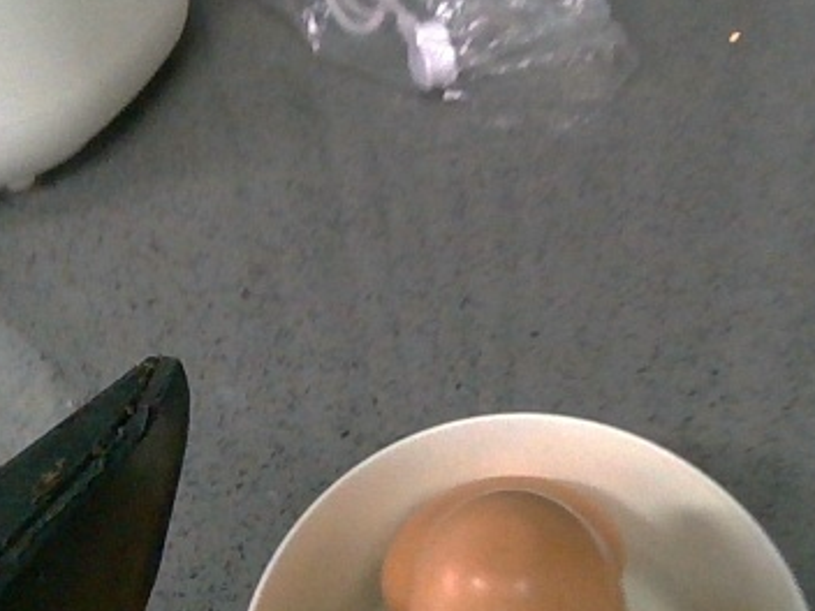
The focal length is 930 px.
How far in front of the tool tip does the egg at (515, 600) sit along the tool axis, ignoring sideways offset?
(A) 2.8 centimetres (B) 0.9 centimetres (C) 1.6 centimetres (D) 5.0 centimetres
A
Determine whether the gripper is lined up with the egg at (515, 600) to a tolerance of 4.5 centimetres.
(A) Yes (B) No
B
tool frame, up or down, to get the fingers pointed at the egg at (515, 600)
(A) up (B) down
B
